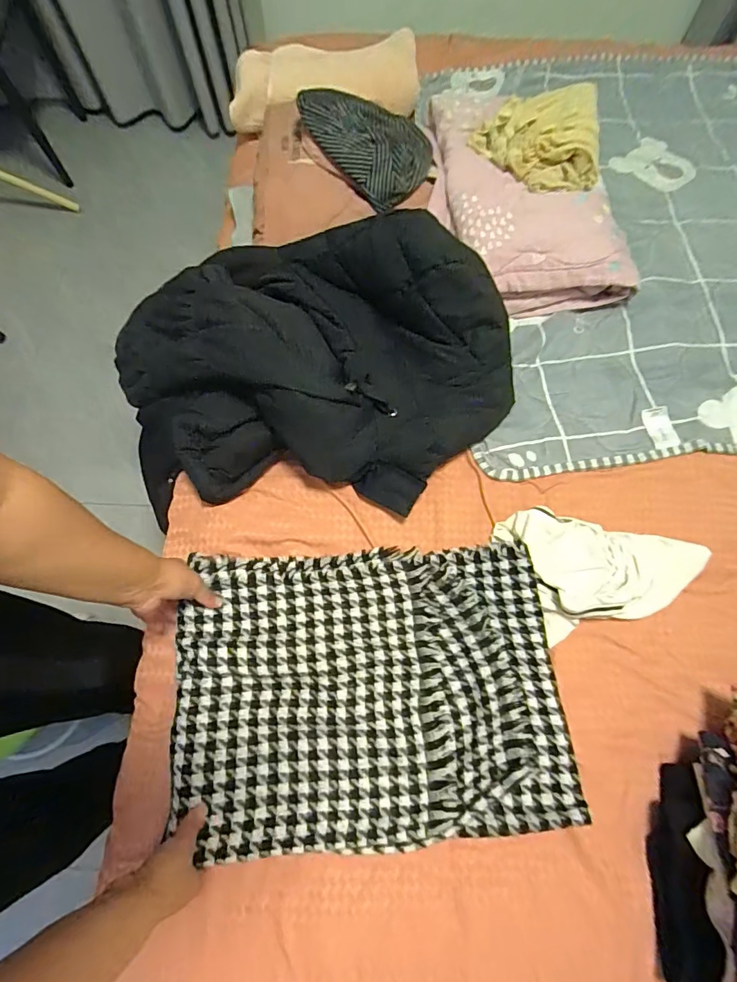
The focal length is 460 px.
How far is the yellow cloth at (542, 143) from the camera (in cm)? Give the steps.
Edges: (468, 139), (599, 138)
Real size ≈ 22.4 cm
Apparent size = √((599 − 468)² + (139 − 138)²) = 131 px
Distance from the camera = focal length × real size / apparent size = 460 × 22.4 / 131 = 78.7 cm
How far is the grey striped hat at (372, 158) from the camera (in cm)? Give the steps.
Edges: (303, 90), (402, 203)
Real size ≈ 24.5 cm
Apparent size = √((402 − 303)² + (203 − 90)²) = 150 px
Distance from the camera = focal length × real size / apparent size = 460 × 24.5 / 150 = 75.1 cm
